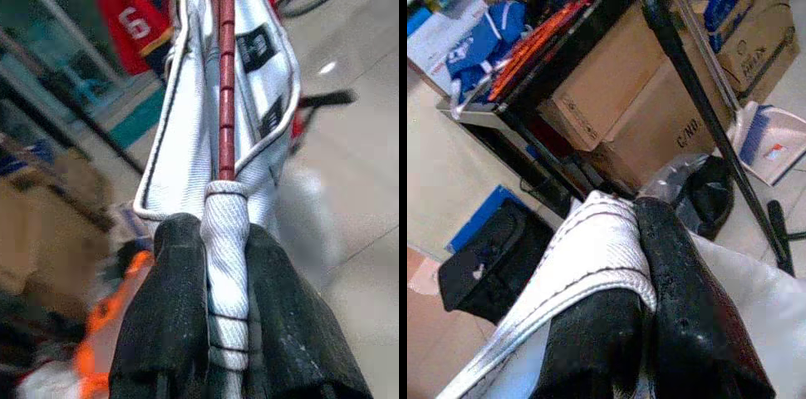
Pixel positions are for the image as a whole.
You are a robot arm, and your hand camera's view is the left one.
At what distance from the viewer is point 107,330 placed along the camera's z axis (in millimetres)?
779

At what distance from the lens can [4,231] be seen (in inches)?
37.72

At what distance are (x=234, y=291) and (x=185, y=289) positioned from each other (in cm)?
1.5

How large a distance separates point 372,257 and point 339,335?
89.5 centimetres

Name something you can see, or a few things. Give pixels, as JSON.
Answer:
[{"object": "hanger", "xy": [225, 99]}]

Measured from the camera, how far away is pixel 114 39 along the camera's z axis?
3.016 ft

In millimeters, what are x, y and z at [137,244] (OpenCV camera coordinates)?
(-222, 159, 1207)

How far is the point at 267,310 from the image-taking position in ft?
0.221

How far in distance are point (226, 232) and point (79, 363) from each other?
819mm

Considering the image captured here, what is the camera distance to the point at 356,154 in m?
1.025

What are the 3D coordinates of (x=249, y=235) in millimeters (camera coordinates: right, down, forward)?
(12, 9, 83)

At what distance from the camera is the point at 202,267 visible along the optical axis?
0.073m

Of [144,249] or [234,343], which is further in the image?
[144,249]

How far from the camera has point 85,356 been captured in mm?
762

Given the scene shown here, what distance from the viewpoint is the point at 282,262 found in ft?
0.243

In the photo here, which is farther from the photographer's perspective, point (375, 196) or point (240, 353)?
point (375, 196)

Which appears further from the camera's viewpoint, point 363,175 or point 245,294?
point 363,175

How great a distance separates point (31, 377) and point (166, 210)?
3.592 ft
